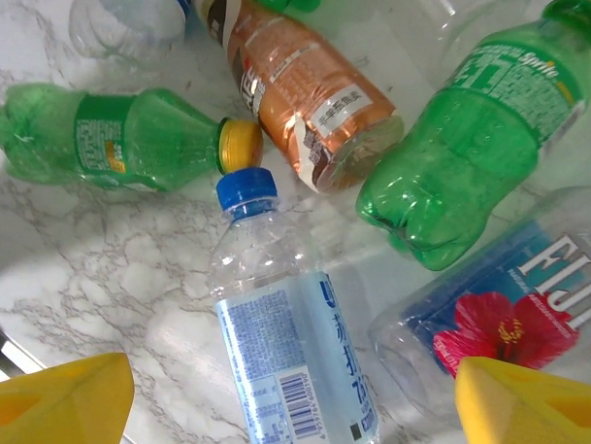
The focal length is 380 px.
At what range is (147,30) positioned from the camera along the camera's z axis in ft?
0.771

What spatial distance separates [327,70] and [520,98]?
85 mm

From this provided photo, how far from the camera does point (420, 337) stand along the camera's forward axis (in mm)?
165

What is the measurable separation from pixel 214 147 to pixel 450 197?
12.3cm

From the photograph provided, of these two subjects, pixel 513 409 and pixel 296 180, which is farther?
pixel 296 180

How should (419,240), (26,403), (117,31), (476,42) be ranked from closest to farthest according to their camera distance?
(26,403), (419,240), (476,42), (117,31)

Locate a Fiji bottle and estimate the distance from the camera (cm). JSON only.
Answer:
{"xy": [496, 312], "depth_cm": 15.7}

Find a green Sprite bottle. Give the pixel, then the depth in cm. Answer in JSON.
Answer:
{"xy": [477, 118], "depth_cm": 16.8}

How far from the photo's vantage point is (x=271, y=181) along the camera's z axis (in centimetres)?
20.7

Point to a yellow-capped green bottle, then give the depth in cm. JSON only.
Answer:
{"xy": [117, 138], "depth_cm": 19.9}

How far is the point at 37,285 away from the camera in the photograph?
25.8 centimetres

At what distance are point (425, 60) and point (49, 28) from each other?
0.283 metres

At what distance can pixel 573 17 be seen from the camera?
18.7 cm

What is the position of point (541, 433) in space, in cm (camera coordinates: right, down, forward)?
(4.1, 3.5, 6.3)

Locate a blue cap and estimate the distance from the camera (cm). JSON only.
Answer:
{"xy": [246, 188], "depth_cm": 19.9}

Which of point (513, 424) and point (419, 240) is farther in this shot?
point (419, 240)

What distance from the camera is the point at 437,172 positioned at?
173 millimetres

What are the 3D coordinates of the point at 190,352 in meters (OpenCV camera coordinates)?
(-0.064, 0.079, 0.231)

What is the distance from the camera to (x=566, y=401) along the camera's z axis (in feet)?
0.229

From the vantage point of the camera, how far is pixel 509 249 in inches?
6.43

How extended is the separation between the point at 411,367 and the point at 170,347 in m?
0.145

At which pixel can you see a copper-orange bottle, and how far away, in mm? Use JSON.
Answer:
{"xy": [302, 87], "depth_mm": 184}
